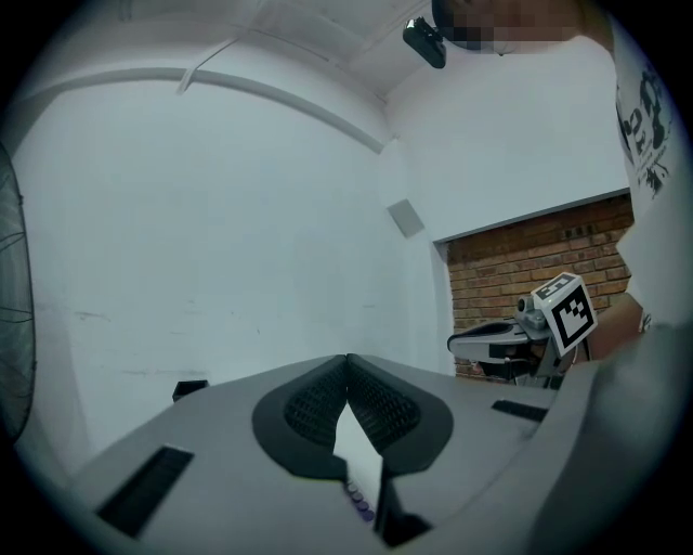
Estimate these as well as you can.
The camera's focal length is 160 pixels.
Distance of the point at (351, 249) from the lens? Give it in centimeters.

75.2 centimeters

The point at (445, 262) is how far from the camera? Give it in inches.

39.8 inches

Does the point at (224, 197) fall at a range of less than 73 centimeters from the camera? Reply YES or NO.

YES

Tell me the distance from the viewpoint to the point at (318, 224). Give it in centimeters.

66.8 centimeters

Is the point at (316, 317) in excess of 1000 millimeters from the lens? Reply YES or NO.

NO

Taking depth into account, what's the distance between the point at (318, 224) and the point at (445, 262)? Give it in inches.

34.1 inches

